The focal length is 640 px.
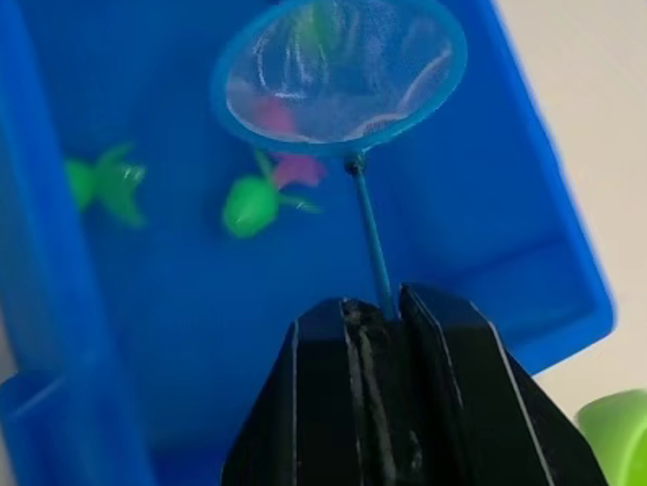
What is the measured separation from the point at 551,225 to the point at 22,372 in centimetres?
19.5

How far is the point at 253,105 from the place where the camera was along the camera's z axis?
7.74 inches

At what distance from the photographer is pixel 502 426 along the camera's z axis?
60 millimetres

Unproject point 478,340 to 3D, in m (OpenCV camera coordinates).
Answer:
(0.017, 0.011, 0.070)

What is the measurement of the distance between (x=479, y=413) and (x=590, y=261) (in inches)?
7.85

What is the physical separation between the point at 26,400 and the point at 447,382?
16.1 cm

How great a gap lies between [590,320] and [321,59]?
0.135 meters

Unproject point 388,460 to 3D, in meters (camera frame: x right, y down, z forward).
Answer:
(0.006, 0.021, 0.061)

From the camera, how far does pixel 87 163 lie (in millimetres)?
222

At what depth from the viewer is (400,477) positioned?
0.197 feet

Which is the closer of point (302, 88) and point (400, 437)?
point (400, 437)

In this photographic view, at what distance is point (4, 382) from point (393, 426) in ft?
0.546

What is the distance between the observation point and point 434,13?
199mm

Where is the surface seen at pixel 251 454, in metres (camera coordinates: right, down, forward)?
(-0.007, 0.021, 0.061)

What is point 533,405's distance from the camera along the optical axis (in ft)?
0.208

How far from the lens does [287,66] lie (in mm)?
202

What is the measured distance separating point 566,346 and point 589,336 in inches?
0.46

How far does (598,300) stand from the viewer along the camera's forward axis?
0.237m

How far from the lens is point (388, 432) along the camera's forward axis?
64 millimetres
